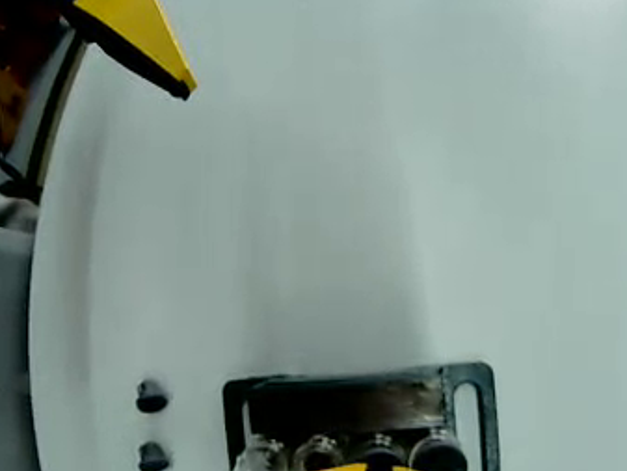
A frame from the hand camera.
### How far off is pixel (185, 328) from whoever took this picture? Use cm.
20.9 cm from the camera.

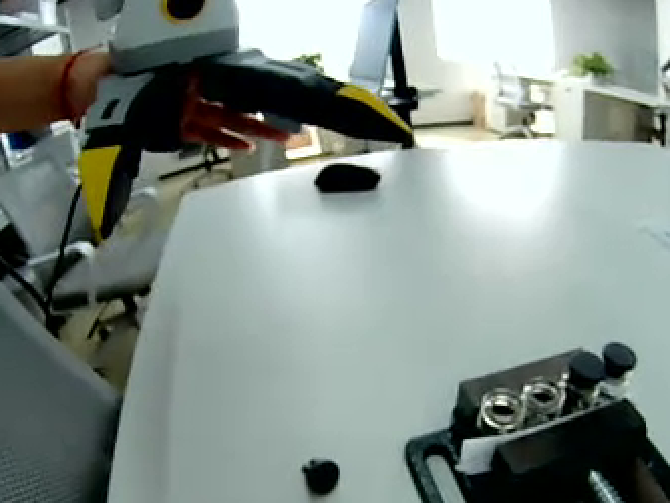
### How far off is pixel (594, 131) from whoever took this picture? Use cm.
328.5 cm from the camera.

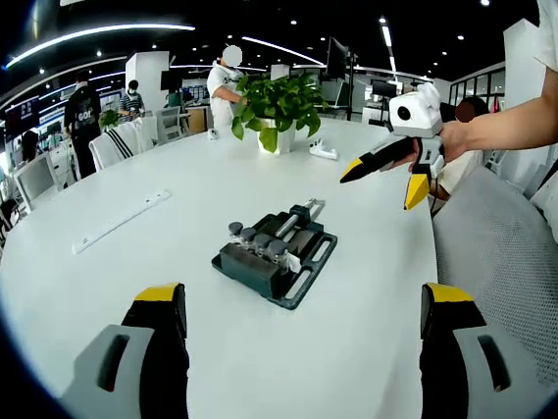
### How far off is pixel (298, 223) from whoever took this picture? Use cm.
31.8 cm from the camera.

